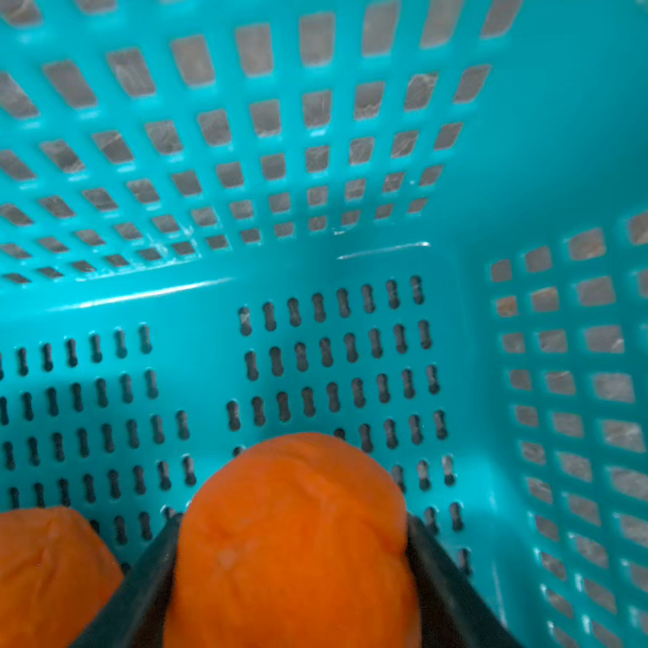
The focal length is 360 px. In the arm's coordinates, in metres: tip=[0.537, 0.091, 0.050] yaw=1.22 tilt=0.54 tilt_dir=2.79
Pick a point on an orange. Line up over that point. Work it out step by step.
Orange: at (258, 563)
Spot straight below the gripper: (306, 531)
Gap right in the picture: about -0.010 m
Gap up in the picture: about 0.006 m, after correcting for the viewing angle (in raw pixels, the point is below the landing spot)
Picture right, in the arm's axes = (cos(yaw), sin(yaw)) = (cos(1.22), sin(1.22)) = (0.344, 0.939)
Picture up, in the arm's axes = (-sin(yaw), cos(yaw)) = (-0.939, 0.344)
Move = gap right * picture right + gap up * picture up = -0.010 * (0.344, 0.939) + 0.006 * (-0.939, 0.344) = (-0.009, -0.007) m
Target = tip + move = (0.537, 0.091) + (-0.009, -0.007) = (0.528, 0.084) m
Distance to move = sqrt((-0.009)^2 + (-0.007)^2) = 0.011 m
Lined up already (within 0.02 m)? 0.011 < 0.02, so yes
